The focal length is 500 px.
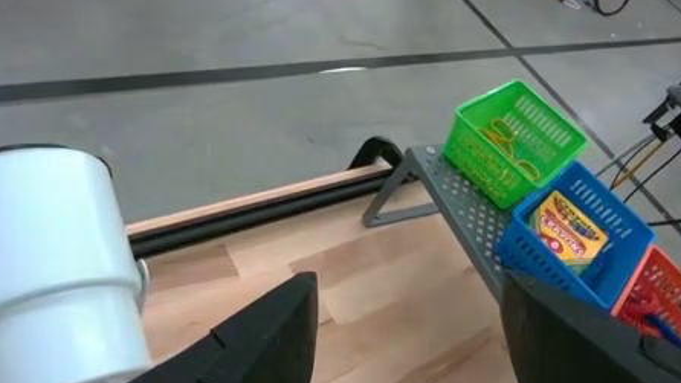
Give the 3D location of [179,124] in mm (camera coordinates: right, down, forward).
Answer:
(-562, -234, 1772)

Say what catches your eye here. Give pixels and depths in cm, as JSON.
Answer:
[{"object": "crayon box", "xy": [571, 226], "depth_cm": 47.1}, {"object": "white cylinder", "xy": [29, 260], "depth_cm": 28.5}]

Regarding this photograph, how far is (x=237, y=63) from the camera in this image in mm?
2093

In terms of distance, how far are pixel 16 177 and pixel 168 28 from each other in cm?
196.3

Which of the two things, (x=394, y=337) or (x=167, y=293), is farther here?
(x=394, y=337)

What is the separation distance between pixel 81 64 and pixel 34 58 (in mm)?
141

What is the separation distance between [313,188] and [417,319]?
19.5cm

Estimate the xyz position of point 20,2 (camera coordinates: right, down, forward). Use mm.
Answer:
(-1165, -690, 1875)

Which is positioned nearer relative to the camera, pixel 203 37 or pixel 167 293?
pixel 167 293

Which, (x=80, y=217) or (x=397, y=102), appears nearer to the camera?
(x=80, y=217)

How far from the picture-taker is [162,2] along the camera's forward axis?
2169 mm

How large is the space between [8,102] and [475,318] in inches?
63.61

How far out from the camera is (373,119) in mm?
2177

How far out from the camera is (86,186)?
32.5 centimetres

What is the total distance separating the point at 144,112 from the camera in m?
1.752

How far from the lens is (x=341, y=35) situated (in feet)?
8.244

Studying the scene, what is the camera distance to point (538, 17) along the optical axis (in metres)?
3.681

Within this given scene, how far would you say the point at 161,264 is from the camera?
1.590 ft
